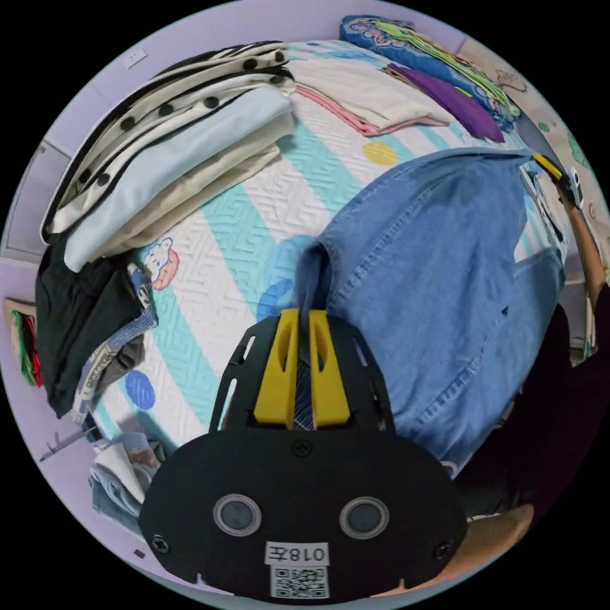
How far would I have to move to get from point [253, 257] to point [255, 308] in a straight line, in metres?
Somewhere around 0.071 m.
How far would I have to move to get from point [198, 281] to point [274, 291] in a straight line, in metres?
Somewhere around 0.115 m.
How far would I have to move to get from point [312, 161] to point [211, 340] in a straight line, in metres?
Somewhere around 0.321 m.
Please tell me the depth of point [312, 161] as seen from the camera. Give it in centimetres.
I'd say 23.5 cm.
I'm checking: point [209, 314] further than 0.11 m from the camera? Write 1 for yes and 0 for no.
1
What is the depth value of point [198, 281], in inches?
The camera is 9.0 in from point [198, 281].
